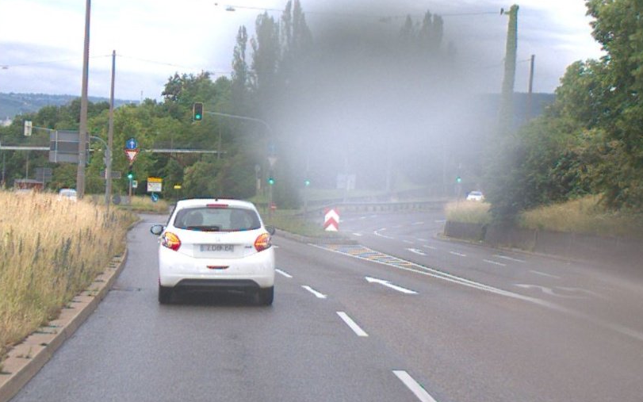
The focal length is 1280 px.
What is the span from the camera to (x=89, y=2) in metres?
64.2

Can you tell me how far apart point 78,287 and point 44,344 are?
241 inches

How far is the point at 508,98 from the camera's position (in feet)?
224

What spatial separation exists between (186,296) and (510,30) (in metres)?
52.7

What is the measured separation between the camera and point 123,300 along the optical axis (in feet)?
61.5

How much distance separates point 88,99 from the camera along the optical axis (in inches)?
2540

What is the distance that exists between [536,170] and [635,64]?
18353 mm

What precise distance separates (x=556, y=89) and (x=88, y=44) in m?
31.5

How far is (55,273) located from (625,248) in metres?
25.9

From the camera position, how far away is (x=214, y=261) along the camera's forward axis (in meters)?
17.4

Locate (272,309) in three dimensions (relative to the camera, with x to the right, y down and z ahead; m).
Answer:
(-0.70, 1.44, 17.87)

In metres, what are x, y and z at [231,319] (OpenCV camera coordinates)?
(-1.16, 1.45, 16.35)

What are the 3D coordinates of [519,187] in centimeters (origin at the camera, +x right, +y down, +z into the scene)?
(840, -55, 5510)

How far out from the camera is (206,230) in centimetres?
1747

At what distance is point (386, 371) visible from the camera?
1165cm

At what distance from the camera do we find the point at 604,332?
1614 cm

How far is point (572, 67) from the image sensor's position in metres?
39.5

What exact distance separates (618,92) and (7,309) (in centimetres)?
2756
